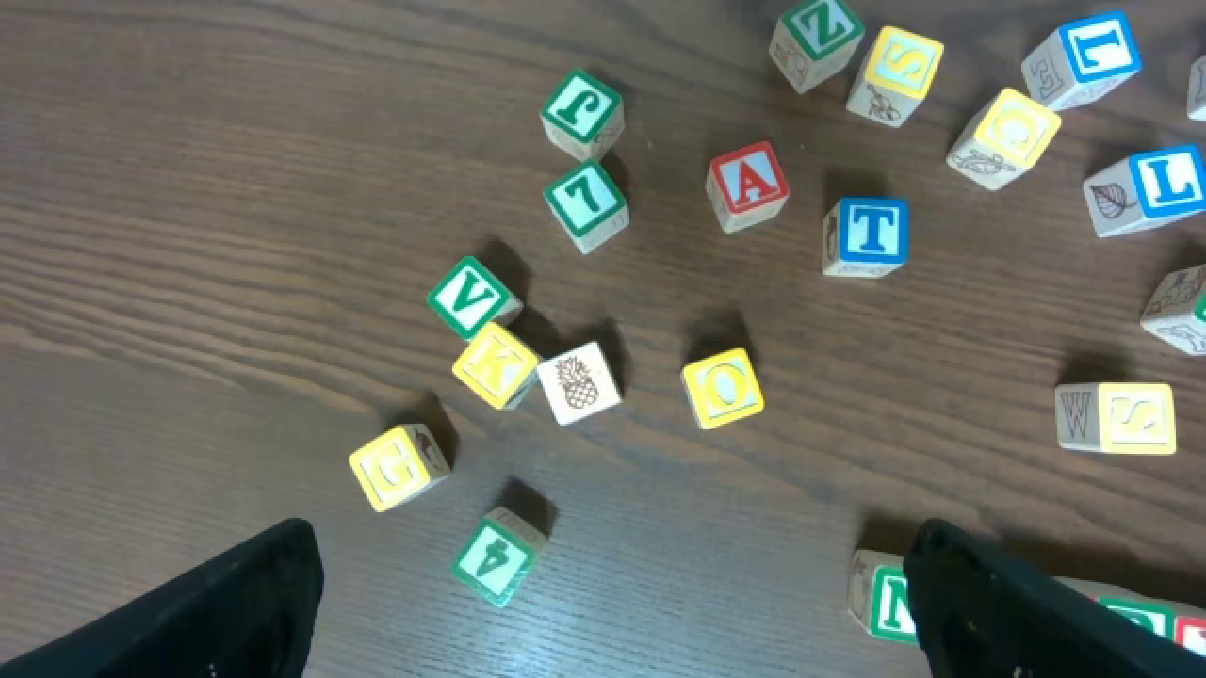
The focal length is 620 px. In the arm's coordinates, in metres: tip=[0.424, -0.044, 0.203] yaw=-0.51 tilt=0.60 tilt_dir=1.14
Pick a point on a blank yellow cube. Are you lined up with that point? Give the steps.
Blank yellow cube: at (400, 468)
Going straight down, the gripper lands at: (626, 468)
Offset right in the picture ~ -0.103 m
Offset up in the picture ~ 0.000 m
Picture right, in the arm's axes = (cos(yaw), sin(yaw)) = (cos(-0.51), sin(-0.51)) = (0.873, -0.488)
Picture up, in the arm's axes = (-sin(yaw), cos(yaw)) = (0.488, 0.873)
Move = offset right * picture right + offset up * picture up = -0.103 * (0.873, -0.488) + 0.000 * (0.488, 0.873) = (-0.090, 0.050) m
New position = tip + move = (0.424, -0.044) + (-0.090, 0.050) = (0.334, 0.006) m
Distance to move = sqrt((-0.090)**2 + 0.050**2) = 0.103 m
Lined up (within 0.02 m)? 0.103 >= 0.02, so no
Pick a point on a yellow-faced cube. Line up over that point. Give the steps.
Yellow-faced cube: at (718, 377)
Going straight down, the gripper lands at: (626, 468)
Offset right in the picture ~ 0.042 m
Offset up in the picture ~ 0.042 m
Picture right, in the arm's axes = (cos(yaw), sin(yaw)) = (cos(-0.51), sin(-0.51)) = (0.873, -0.488)
Picture up, in the arm's axes = (-sin(yaw), cos(yaw)) = (0.488, 0.873)
Move = offset right * picture right + offset up * picture up = 0.042 * (0.873, -0.488) + 0.042 * (0.488, 0.873) = (0.057, 0.016) m
New position = tip + move = (0.424, -0.044) + (0.057, 0.016) = (0.481, -0.028) m
Distance to move = sqrt(0.057**2 + 0.016**2) = 0.059 m
Lined up before moving (within 0.02 m)? 0.059 >= 0.02, so no
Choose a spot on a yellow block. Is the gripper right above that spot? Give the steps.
Yellow block: at (1020, 125)
Going straight down, the gripper lands at: (626, 468)
Offset right in the picture ~ 0.180 m
Offset up in the picture ~ 0.158 m
Picture right, in the arm's axes = (cos(yaw), sin(yaw)) = (cos(-0.51), sin(-0.51)) = (0.873, -0.488)
Picture up, in the arm's axes = (-sin(yaw), cos(yaw)) = (0.488, 0.873)
Move = offset right * picture right + offset up * picture up = 0.180 * (0.873, -0.488) + 0.158 * (0.488, 0.873) = (0.234, 0.050) m
New position = tip + move = (0.424, -0.044) + (0.234, 0.050) = (0.658, 0.006) m
Distance to move = sqrt(0.234**2 + 0.050**2) = 0.239 m
Lined up (within 0.02 m)? 0.239 >= 0.02, so no
